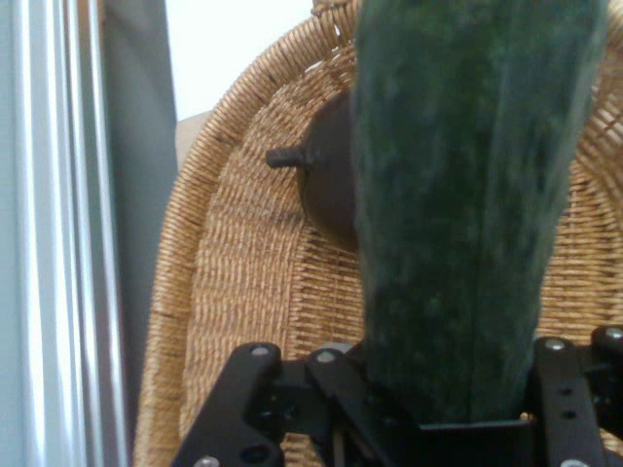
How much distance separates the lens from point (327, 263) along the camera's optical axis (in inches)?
13.13

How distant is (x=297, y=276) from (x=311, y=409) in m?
0.204

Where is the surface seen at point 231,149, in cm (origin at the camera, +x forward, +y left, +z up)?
(31.3, 4.3, 4.5)

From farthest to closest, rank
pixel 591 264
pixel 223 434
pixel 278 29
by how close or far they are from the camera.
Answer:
1. pixel 278 29
2. pixel 591 264
3. pixel 223 434

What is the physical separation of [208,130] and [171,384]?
0.133 m

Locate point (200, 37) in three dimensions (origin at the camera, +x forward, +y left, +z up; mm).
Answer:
(394, 74, 130)

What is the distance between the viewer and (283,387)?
0.132 m

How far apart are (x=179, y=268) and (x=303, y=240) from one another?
0.234ft

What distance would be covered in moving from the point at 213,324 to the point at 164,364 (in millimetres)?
34

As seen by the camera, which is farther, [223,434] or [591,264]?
[591,264]

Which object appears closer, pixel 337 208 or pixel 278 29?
pixel 337 208

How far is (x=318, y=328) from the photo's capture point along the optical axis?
0.329 meters

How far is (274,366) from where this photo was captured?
0.136 meters

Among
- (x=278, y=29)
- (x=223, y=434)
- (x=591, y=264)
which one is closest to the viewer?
(x=223, y=434)

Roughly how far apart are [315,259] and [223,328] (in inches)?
2.53

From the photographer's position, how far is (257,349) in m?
0.141

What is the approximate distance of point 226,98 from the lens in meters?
0.302

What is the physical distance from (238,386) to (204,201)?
0.200m

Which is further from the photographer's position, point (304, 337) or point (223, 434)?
point (304, 337)

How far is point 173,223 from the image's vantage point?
0.304m

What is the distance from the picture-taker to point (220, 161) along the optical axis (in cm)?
31.2

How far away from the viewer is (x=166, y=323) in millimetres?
304

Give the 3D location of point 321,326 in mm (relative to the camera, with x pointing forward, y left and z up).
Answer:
(329, -5, -53)
